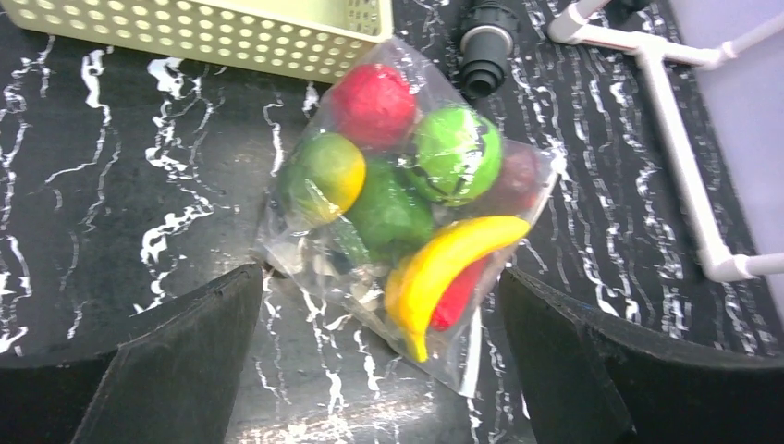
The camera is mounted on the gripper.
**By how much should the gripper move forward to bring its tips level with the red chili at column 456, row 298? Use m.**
0.092 metres.

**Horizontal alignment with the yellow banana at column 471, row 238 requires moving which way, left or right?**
Right.

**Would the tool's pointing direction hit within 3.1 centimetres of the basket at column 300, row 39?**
No.

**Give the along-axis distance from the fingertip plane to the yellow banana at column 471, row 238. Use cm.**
12.3 centimetres.

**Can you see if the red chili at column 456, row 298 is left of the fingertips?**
No.

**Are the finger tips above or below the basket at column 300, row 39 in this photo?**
Below.

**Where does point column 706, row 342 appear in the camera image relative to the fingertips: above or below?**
Below.

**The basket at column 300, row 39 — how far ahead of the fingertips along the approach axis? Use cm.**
25.1 centimetres.

